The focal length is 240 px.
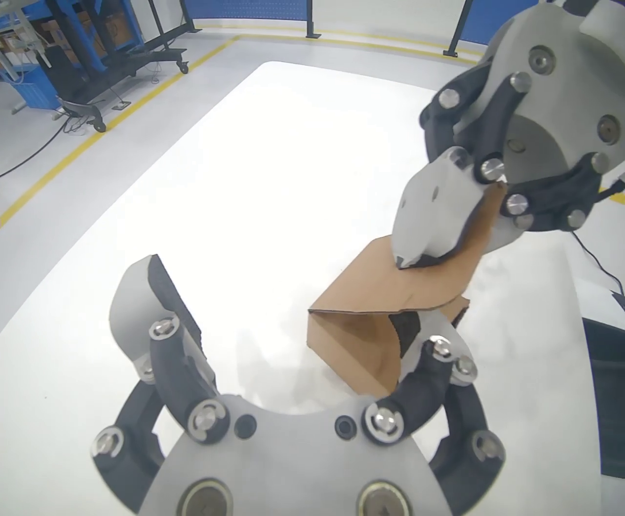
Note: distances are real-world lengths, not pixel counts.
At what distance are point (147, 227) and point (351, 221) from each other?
0.825 feet

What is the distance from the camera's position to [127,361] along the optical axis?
0.20 metres

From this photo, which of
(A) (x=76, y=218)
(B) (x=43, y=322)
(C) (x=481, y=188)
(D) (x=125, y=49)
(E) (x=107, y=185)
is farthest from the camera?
(D) (x=125, y=49)

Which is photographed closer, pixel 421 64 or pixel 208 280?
pixel 208 280

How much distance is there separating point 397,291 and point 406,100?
0.53 metres

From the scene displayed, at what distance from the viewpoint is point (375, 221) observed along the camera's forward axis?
29.8 centimetres

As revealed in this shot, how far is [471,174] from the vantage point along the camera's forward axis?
0.09 metres

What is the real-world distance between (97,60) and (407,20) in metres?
2.87

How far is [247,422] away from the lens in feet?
0.18

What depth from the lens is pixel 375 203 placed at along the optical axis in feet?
1.03

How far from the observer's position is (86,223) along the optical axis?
1140mm

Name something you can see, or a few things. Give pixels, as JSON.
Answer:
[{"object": "carton", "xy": [358, 345]}]

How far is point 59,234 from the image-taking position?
3.630ft

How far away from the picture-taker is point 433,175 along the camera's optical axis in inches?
3.75

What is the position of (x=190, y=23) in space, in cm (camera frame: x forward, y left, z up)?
(266.5, 133.4, 295.2)

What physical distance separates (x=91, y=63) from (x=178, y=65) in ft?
2.23

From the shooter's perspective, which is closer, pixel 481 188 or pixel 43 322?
pixel 481 188

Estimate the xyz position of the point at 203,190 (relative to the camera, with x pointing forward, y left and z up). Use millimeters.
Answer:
(317, 129, 99)
